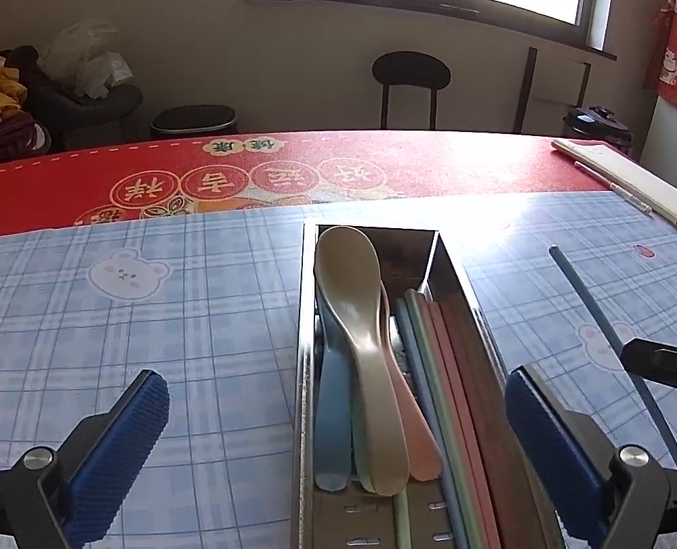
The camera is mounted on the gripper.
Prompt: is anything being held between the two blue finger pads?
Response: no, nothing is gripped between them.

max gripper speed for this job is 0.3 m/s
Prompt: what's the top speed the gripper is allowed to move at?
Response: 0.3 m/s

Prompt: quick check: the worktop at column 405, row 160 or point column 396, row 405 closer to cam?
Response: Point column 396, row 405.

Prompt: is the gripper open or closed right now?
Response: it's open

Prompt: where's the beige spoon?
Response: it's in the metal tray, on top of the other spoons.

